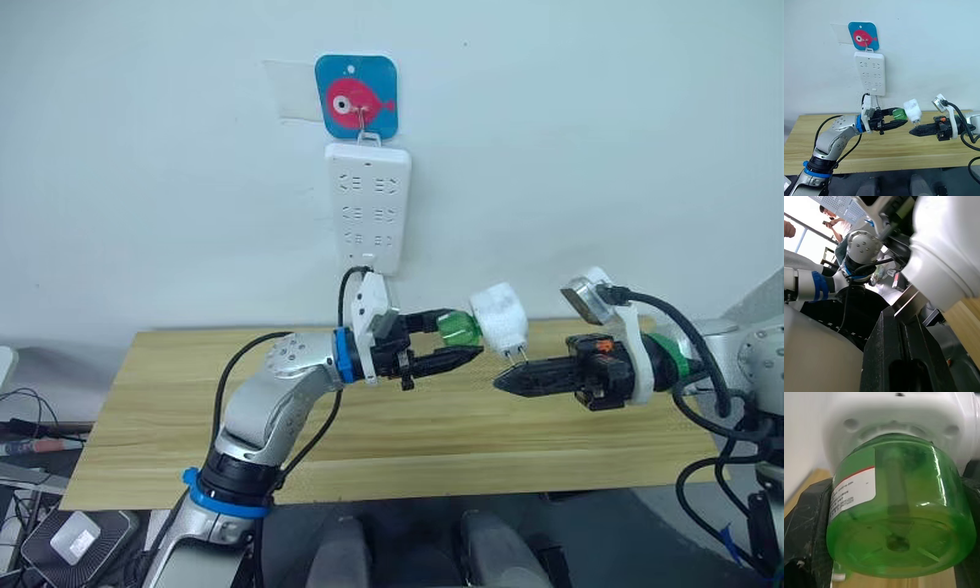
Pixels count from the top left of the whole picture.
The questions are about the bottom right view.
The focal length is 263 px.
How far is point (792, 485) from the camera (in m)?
0.468
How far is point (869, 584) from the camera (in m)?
0.347
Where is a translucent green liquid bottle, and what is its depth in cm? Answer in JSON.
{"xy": [902, 510], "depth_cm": 6.3}
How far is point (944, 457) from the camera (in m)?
0.078
